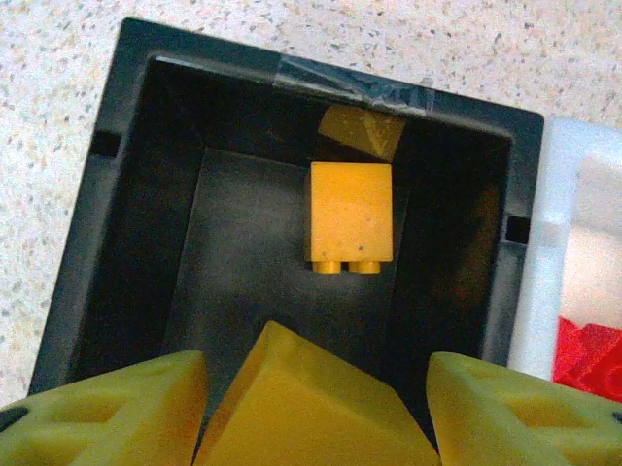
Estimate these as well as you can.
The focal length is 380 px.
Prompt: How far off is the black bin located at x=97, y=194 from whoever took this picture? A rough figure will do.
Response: 0.09 m or so.

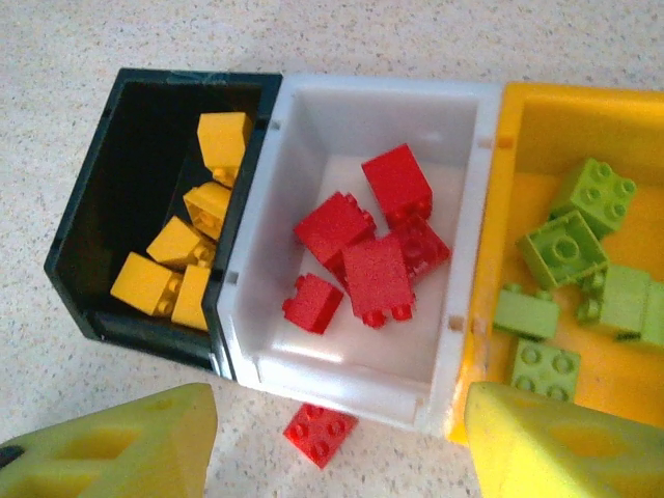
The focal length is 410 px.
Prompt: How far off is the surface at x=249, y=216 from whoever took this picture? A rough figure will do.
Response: 0.22 m or so.

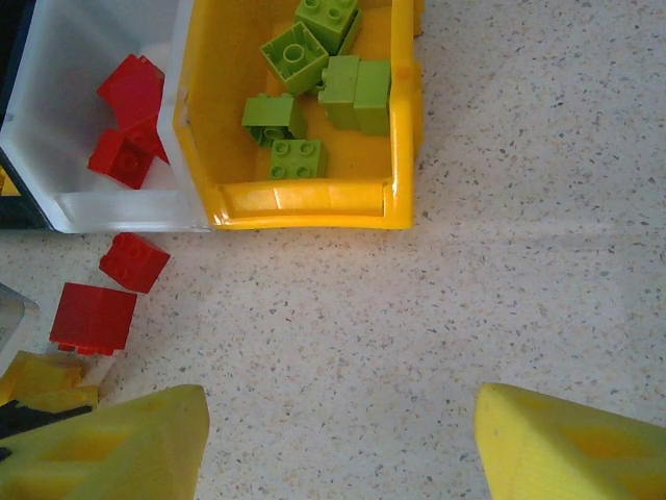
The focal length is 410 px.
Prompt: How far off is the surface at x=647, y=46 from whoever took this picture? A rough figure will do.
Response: 0.23 m or so.

